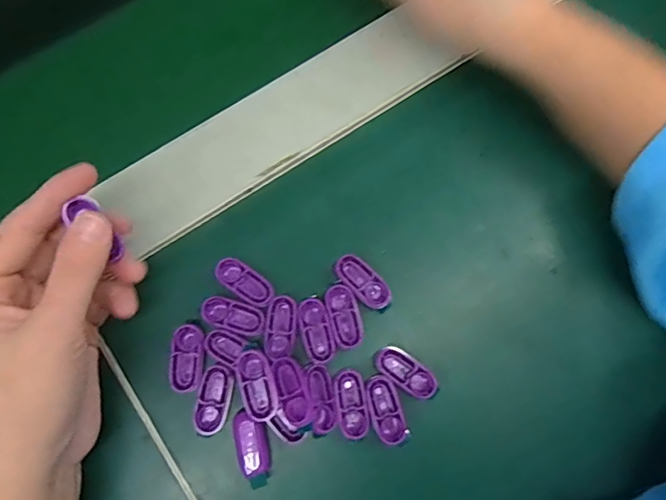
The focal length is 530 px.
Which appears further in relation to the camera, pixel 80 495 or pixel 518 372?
pixel 518 372

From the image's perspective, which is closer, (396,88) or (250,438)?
(250,438)

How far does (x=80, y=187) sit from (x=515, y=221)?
8.93 inches

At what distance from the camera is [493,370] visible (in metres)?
0.290

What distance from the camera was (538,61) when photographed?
0.269 metres

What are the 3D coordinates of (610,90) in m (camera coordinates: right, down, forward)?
(0.137, -0.079, 0.260)

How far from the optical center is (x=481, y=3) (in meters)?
0.268

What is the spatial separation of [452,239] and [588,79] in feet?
0.346

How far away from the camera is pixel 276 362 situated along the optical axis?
26.8 centimetres

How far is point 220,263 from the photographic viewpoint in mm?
279

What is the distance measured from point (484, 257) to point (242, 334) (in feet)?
0.460

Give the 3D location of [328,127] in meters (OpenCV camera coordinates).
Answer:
(-0.003, -0.071, 0.304)

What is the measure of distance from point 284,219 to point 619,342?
19.2 centimetres

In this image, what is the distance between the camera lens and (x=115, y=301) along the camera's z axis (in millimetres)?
248

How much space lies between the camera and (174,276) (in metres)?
0.294

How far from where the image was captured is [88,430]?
0.243m

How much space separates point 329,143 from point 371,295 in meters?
0.092

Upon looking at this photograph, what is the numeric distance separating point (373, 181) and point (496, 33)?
0.327 ft

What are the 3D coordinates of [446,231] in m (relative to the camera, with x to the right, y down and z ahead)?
(0.065, -0.010, 0.301)

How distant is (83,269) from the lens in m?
0.220
